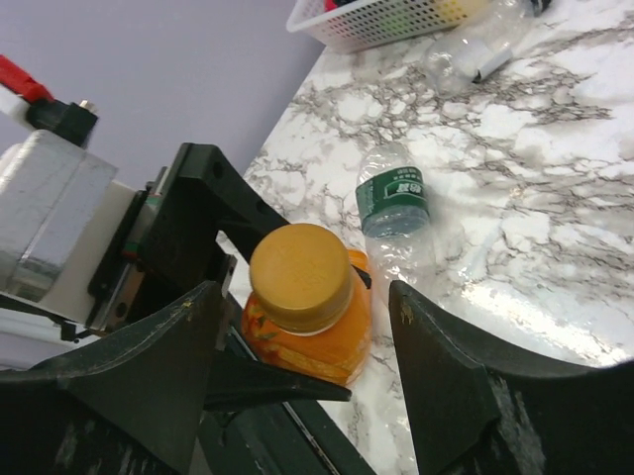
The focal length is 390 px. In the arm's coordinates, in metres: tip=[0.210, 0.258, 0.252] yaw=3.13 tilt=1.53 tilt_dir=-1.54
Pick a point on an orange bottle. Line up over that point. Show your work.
Orange bottle: pixel (307, 326)
Going straight down, the gripper lands at: (303, 290)
Error right in the picture ≈ -0.007 m
Error up in the picture ≈ -0.009 m
Picture right, in the arm's axes = (cos(yaw), sin(yaw)) = (cos(3.13), sin(3.13)) = (-1.000, 0.012)
Picture up, in the arm's axes = (-sin(yaw), cos(yaw)) = (-0.012, -1.000)
Move = error right * picture right + error up * picture up = -0.007 * (-1.000, 0.012) + (-0.009) * (-0.012, -1.000) = (0.007, 0.009) m
New position = tip + move = (0.210, 0.258) + (0.007, 0.009) = (0.217, 0.267) m
Length of the move = sqrt(0.007^2 + 0.009^2) = 0.011 m
Already lined up (within 0.02 m)? 0.011 < 0.02, so yes
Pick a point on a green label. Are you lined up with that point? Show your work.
Green label: pixel (397, 187)
Going straight down, the gripper lands at: (303, 290)
Error right in the picture ≈ -0.035 m, ignoring height (the point only appears right of the landing spot because of the viewpoint)
Error up in the picture ≈ 0.211 m
Picture right, in the arm's axes = (cos(yaw), sin(yaw)) = (cos(3.13), sin(3.13)) = (-1.000, 0.012)
Picture up, in the arm's axes = (-sin(yaw), cos(yaw)) = (-0.012, -1.000)
Move = error right * picture right + error up * picture up = -0.035 * (-1.000, 0.012) + 0.211 * (-0.012, -1.000) = (0.032, -0.211) m
New position = tip + move = (0.210, 0.258) + (0.032, -0.211) = (0.242, 0.047) m
Length of the move = sqrt(0.032^2 + (-0.211)^2) = 0.213 m
Lined up (within 0.02 m)? 0.213 >= 0.02, so no
